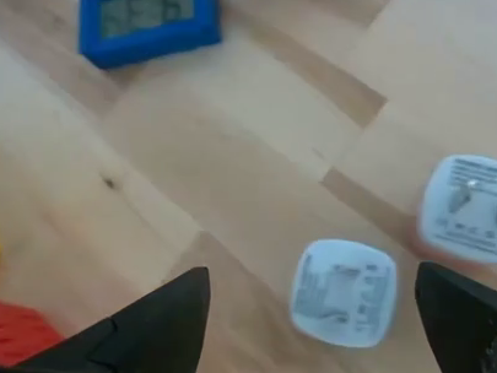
(1) Gripper yanks the white power adapter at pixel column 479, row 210 sideways, camera view: which way does it go, left or right?
Solution: left
(2) Which side should I shove the white power adapter from, left or right, so it slides out of the frame across the more distant side edge?
Solution: right
